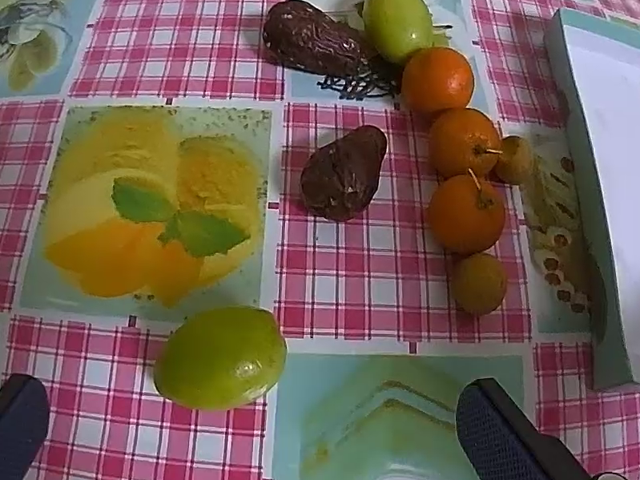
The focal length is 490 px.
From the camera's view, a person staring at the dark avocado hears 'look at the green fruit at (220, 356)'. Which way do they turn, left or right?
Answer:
left
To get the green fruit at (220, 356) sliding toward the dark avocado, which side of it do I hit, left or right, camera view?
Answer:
left
